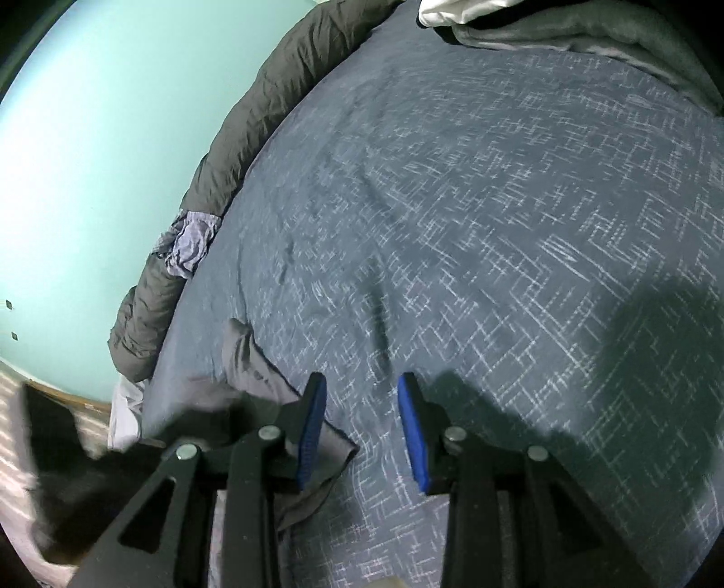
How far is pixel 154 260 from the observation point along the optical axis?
2.500 feet

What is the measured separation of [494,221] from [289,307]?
19.9cm

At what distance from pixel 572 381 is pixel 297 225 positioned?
1.024ft

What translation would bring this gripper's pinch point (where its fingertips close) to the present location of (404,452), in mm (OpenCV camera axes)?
(21, 40, 11)

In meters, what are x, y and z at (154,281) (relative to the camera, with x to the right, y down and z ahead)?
(-0.691, -0.106, 0.739)

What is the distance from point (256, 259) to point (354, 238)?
0.672 feet

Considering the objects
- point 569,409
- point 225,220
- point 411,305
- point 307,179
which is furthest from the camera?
point 225,220

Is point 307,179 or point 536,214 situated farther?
point 307,179

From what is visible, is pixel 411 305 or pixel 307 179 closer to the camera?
pixel 411 305

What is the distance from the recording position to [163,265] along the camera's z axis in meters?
0.726

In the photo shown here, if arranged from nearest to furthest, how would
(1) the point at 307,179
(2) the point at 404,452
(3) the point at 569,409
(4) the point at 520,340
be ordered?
(3) the point at 569,409, (4) the point at 520,340, (2) the point at 404,452, (1) the point at 307,179

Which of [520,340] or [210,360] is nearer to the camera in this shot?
[520,340]

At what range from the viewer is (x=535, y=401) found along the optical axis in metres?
0.101

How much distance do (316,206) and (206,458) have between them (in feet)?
0.944

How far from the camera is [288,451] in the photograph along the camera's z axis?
7.7 cm

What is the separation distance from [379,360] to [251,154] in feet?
2.449

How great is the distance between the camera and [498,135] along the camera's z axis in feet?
0.510

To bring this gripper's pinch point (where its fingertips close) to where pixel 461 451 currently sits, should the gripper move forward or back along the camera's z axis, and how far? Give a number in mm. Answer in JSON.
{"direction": "back", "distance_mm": 58}

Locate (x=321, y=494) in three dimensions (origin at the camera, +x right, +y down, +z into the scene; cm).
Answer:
(-3.0, 12.7, 16.6)

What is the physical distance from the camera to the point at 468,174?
168mm

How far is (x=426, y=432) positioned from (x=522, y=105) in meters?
0.229

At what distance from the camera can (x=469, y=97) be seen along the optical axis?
18.6 centimetres

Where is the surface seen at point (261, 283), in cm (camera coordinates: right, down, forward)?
(-12.8, -3.7, 33.4)

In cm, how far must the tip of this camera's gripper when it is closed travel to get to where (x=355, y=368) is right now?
5.9

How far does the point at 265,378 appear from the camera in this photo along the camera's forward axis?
255mm

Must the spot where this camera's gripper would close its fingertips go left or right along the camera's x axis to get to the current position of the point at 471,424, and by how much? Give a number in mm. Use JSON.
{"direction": "right", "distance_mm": 50}

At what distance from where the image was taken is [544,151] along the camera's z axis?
12.7 cm
